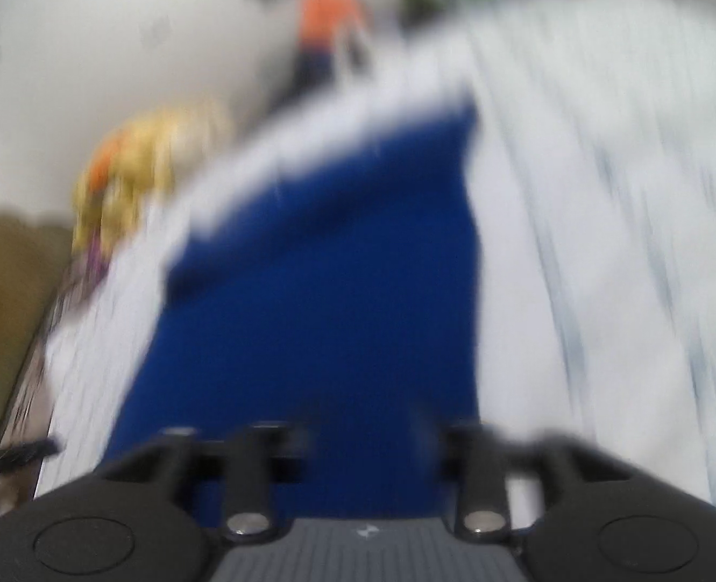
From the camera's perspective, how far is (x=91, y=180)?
101.8cm

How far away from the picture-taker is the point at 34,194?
199.0 centimetres

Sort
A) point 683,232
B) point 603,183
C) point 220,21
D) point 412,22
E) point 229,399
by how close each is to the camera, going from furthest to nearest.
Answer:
point 220,21, point 412,22, point 229,399, point 603,183, point 683,232

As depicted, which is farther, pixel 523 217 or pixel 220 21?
pixel 220 21

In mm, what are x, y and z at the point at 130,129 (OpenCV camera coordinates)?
(-758, -550, 1118)

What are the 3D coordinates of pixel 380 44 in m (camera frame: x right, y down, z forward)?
(0.051, -0.626, 0.886)

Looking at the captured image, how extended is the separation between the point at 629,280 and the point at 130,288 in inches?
30.77

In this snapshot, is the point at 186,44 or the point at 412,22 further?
the point at 186,44

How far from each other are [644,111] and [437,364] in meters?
0.298

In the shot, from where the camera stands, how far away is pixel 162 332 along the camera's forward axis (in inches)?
19.18

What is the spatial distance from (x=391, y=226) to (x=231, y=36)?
7.936 feet

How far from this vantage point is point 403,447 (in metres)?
0.207

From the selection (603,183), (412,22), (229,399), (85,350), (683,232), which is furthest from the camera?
(412,22)

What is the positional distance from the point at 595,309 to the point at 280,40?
2610mm

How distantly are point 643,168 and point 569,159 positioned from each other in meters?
0.066

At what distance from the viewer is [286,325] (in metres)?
0.345

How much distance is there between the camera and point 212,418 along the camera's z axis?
1.037 ft

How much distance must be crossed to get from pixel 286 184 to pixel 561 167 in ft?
1.295

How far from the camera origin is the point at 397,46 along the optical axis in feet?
2.845

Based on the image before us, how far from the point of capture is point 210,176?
0.904 m

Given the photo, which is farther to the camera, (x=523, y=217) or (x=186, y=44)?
(x=186, y=44)

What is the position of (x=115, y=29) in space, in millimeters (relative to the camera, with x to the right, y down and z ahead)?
(-1470, -1612, 1730)

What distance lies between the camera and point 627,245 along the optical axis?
0.209m
